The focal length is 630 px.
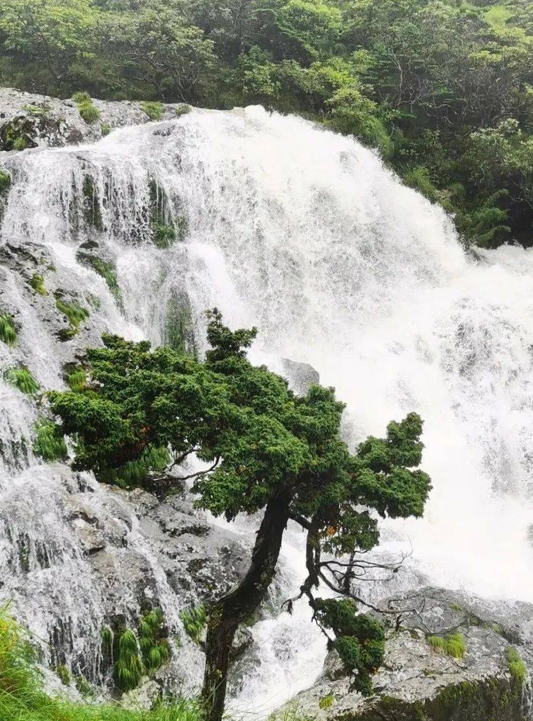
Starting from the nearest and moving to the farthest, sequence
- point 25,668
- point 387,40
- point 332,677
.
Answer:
point 25,668 < point 332,677 < point 387,40

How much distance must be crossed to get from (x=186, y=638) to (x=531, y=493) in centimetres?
956

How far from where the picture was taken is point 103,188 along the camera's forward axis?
54.1ft

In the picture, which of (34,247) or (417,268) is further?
(417,268)

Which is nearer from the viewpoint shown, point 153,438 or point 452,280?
point 153,438

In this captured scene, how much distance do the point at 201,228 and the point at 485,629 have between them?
1250 centimetres

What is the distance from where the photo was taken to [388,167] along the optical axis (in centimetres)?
2306

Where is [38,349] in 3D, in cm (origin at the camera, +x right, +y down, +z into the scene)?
(-414, -20, 1135)

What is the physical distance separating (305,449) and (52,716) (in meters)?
2.41

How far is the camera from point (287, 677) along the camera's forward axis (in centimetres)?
862

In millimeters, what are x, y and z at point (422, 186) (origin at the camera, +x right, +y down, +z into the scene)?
(5511, -6112, 22646)

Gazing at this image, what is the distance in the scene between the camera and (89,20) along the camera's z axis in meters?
25.1

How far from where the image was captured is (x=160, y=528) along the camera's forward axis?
9867mm

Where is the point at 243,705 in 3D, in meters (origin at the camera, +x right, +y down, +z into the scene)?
(-0.30, 4.56, 8.11)

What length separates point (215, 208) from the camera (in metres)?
18.0

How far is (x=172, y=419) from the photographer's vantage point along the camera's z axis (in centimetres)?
455

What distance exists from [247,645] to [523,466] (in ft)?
29.8

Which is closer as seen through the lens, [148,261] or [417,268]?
[148,261]

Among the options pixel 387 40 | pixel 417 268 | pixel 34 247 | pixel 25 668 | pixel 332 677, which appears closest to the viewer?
pixel 25 668

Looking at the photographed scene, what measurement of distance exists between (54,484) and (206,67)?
2091 centimetres

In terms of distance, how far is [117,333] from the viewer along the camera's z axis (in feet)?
44.7

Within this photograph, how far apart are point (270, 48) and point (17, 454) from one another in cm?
2315

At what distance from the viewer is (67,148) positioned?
1884 centimetres
